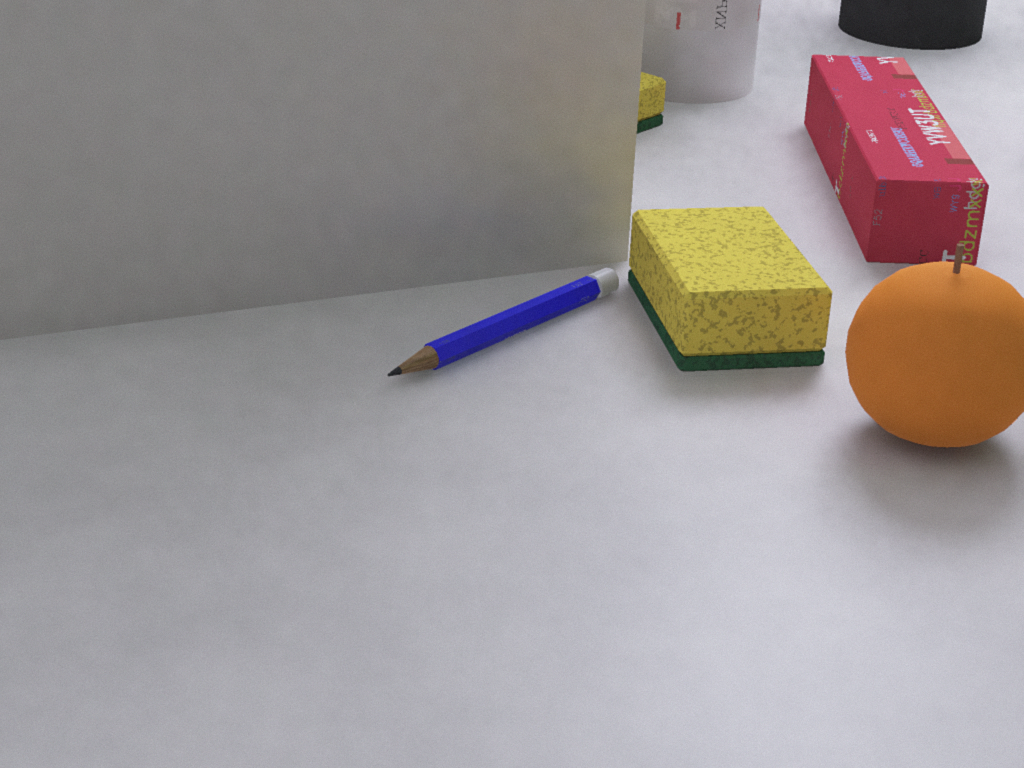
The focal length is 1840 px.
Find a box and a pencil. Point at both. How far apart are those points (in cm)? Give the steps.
Box: pixel (893, 161), depth ≈ 80.5 cm
Pencil: pixel (510, 322), depth ≈ 71.1 cm
Offset across the image ≈ 18.2 cm
Depth offset = 80.5 − 71.1 = 9.4 cm
Total distance = √(offset across the image² + depth offset²) = √(18.2² + 9.4²) = 20.5 cm
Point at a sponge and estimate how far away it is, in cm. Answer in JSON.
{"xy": [728, 289], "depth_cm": 68.6}
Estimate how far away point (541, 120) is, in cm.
74.7
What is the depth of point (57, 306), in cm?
70.1
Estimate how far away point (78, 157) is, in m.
0.680
